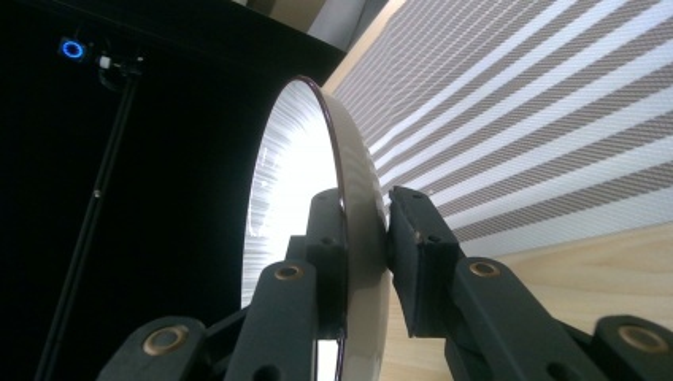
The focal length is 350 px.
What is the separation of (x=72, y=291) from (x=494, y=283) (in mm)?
1456

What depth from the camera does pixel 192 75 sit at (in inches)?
58.16

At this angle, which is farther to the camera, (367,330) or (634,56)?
(634,56)

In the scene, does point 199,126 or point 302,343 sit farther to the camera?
point 199,126

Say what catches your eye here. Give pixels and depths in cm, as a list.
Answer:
- bowl [292, 157]: 21.8 cm
- placemat [542, 129]: 21.3 cm

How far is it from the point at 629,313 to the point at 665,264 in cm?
2.8

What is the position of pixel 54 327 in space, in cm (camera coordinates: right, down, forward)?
(-92.1, 45.1, 112.3)

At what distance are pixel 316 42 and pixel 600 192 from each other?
1.491 m

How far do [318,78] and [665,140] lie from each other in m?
1.536

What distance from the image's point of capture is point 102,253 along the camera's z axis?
1.254 metres

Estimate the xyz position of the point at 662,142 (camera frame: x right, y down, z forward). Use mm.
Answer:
(151, -22, 159)

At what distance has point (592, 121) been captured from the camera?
0.187 meters

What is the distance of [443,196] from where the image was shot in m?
0.280

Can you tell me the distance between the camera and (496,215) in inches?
9.16

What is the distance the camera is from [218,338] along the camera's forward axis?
2.51 inches

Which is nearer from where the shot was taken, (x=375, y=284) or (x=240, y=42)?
(x=375, y=284)

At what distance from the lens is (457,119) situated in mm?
281

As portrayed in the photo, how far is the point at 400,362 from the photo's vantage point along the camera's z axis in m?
0.290
